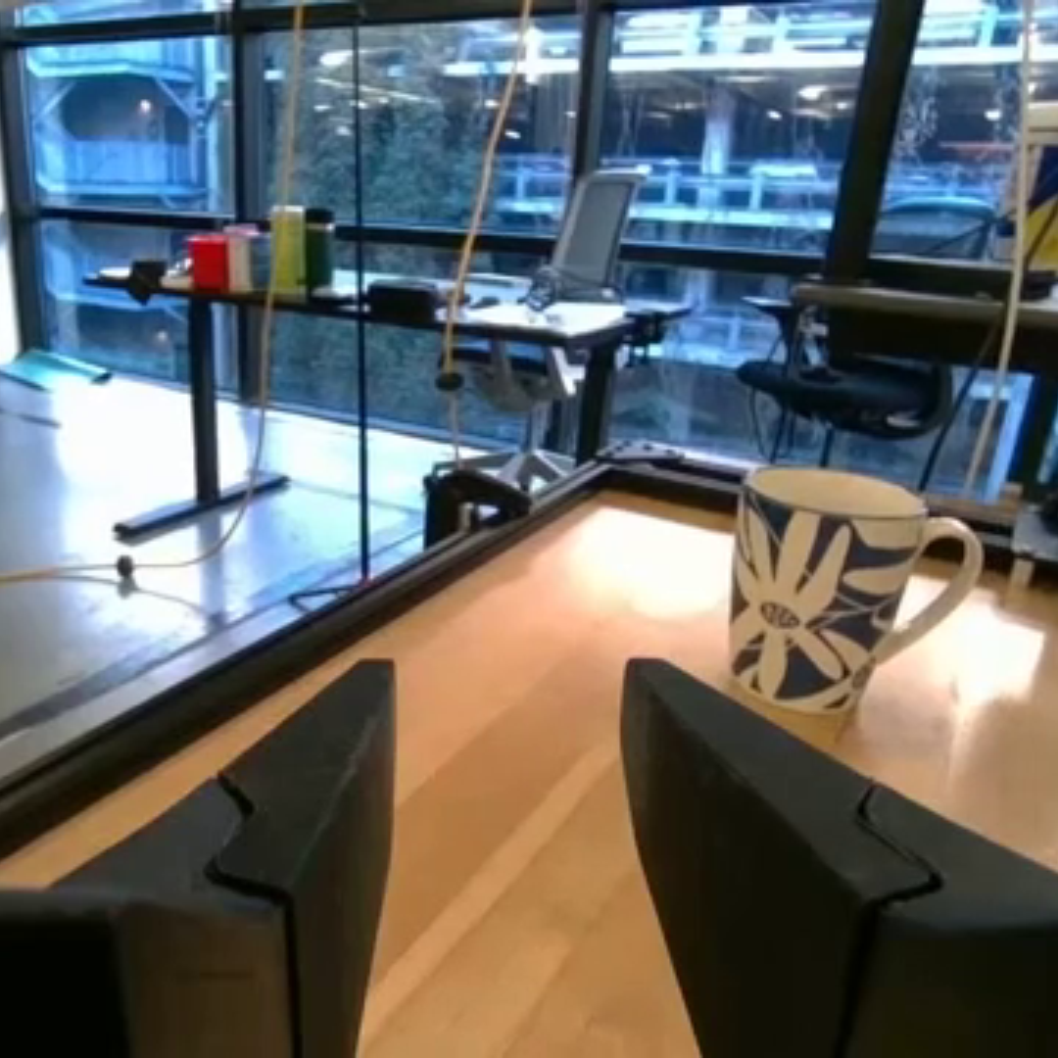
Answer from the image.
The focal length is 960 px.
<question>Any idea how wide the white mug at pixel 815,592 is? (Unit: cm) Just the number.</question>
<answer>11.4</answer>
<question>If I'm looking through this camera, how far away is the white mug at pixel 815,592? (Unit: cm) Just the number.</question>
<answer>45.1</answer>
